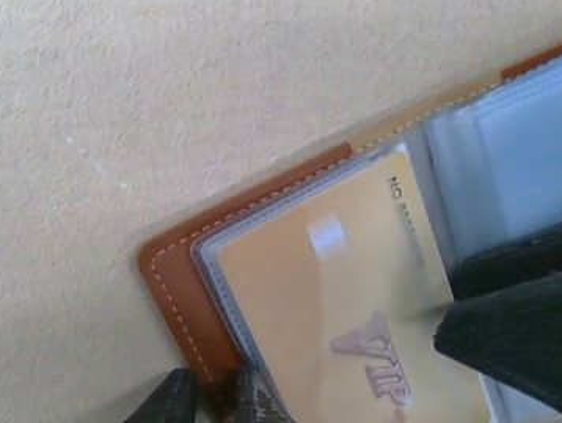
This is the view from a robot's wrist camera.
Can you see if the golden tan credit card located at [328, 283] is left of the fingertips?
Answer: No.
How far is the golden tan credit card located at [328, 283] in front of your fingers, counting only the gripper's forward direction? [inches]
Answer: 0.8 inches.
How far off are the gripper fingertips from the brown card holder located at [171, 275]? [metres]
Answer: 0.027 metres.
